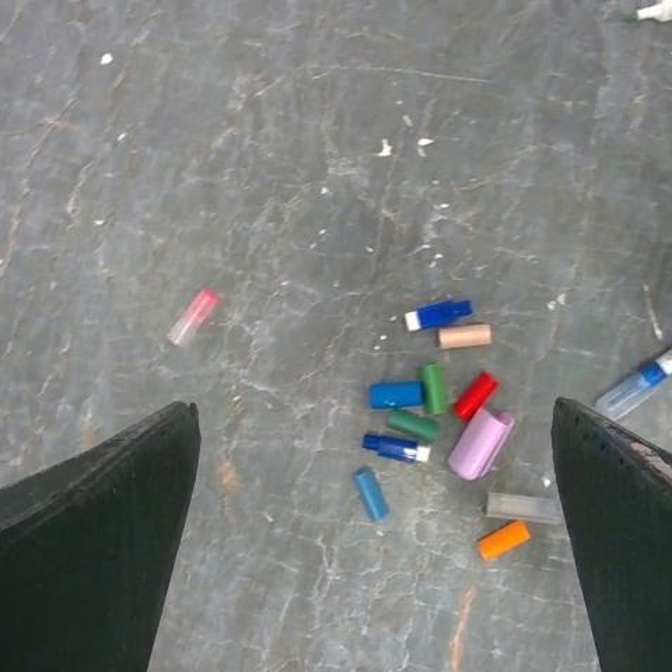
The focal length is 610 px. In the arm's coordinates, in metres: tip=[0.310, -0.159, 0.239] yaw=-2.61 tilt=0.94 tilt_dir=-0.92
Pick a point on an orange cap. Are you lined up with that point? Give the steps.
Orange cap: at (513, 532)
Going straight down, the gripper lands at: (435, 386)
Error right in the image ~ 0.045 m
Error up in the image ~ -0.087 m
Image right, in the arm's axes = (cos(yaw), sin(yaw)) = (cos(-2.61), sin(-2.61)) = (-0.862, -0.507)
Image up, in the arm's axes = (-sin(yaw), cos(yaw)) = (0.507, -0.862)
Move = error right * image right + error up * image up = 0.045 * (-0.862, -0.507) + (-0.087) * (0.507, -0.862) = (-0.083, 0.052) m
New position = tip + move = (0.310, -0.159) + (-0.083, 0.052) = (0.227, -0.107) m
Distance to move = sqrt((-0.083)**2 + 0.052**2) = 0.098 m
Lined up (within 0.02 m)? 0.098 >= 0.02, so no
